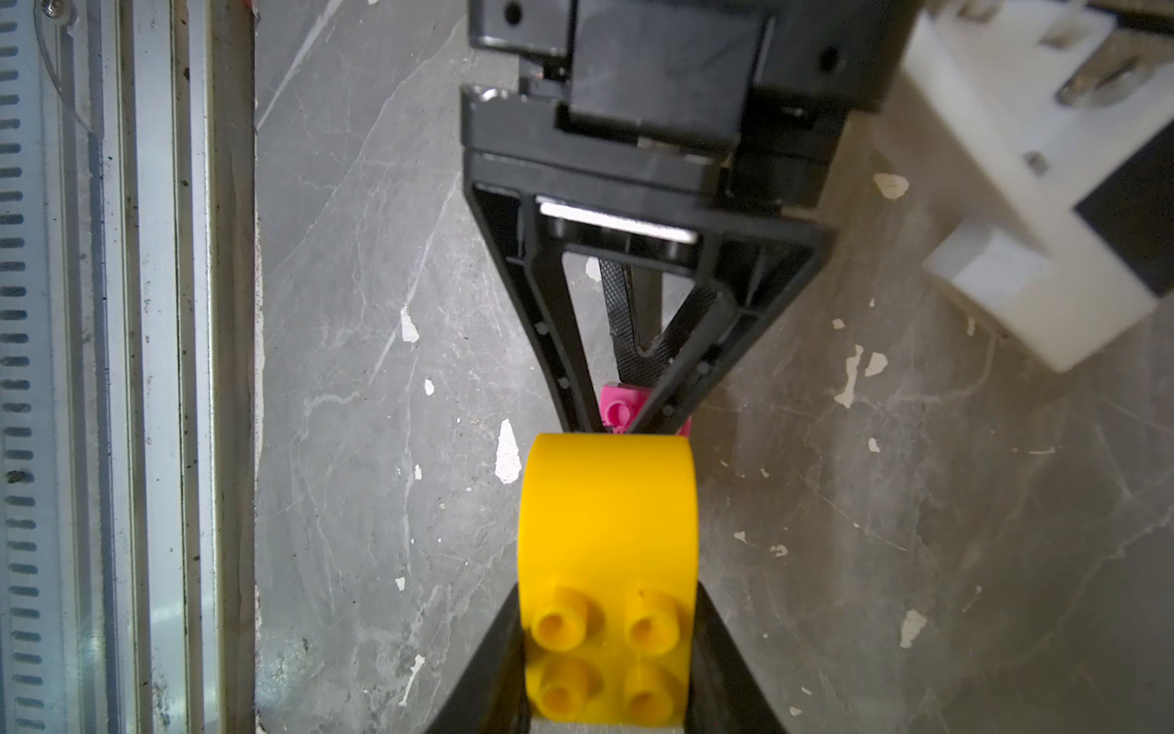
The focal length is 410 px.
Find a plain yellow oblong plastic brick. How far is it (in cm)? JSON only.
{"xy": [609, 490], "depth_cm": 7.8}
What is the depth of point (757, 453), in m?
0.18
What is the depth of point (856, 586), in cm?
17.6
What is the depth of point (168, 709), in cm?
21.1
